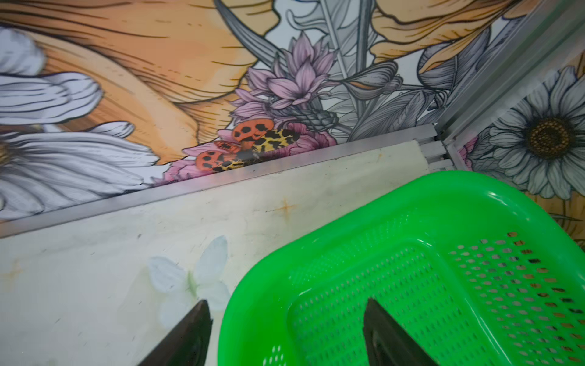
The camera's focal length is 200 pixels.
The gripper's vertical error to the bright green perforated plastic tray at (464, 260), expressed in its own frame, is 6.9 centimeters down.
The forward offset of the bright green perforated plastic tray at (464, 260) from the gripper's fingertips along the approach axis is 10.2 centimeters.
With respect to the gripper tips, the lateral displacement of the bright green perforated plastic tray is 18.6 centimeters to the right.
